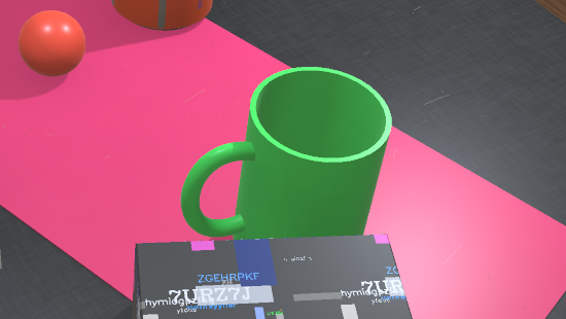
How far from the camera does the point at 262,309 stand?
1.571 ft

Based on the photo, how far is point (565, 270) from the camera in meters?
0.633

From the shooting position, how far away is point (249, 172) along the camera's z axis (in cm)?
56.6

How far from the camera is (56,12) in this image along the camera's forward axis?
68.1 cm

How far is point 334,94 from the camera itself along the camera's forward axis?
59.1 centimetres

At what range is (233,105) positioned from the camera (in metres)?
0.702
